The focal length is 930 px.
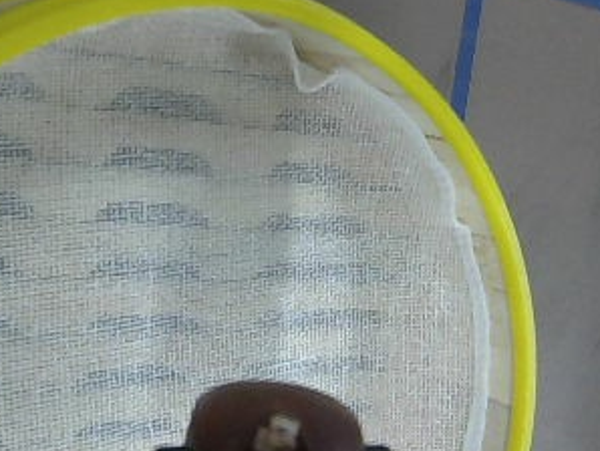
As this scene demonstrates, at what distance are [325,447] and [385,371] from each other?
0.146 m

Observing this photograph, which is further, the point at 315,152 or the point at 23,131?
the point at 315,152

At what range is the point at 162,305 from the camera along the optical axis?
241 millimetres

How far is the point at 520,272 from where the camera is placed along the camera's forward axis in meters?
0.271

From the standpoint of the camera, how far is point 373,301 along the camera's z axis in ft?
0.928

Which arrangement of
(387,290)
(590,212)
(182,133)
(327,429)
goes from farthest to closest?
1. (590,212)
2. (387,290)
3. (182,133)
4. (327,429)

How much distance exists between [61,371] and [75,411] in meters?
0.012

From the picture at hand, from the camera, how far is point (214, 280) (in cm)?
24.9

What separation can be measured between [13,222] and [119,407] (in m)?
0.058

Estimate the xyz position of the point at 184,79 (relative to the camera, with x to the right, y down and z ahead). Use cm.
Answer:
(-2.9, -3.6, 22.8)

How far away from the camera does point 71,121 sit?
21.4cm

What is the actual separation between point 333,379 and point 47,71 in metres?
0.128

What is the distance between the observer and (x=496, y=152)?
439 millimetres

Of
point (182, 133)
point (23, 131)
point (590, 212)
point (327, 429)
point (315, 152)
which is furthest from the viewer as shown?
point (590, 212)

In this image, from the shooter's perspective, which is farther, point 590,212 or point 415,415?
point 590,212

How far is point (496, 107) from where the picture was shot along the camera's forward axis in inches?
17.11

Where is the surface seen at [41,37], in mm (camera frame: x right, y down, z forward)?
(-53, -38, 185)

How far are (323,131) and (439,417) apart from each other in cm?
9.9

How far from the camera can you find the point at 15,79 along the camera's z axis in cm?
20.3

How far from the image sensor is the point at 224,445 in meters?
0.147

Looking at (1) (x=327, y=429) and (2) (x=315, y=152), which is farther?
(2) (x=315, y=152)

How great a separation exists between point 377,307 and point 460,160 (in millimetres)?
55

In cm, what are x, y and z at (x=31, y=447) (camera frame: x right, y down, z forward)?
(-6.5, 5.4, 22.5)
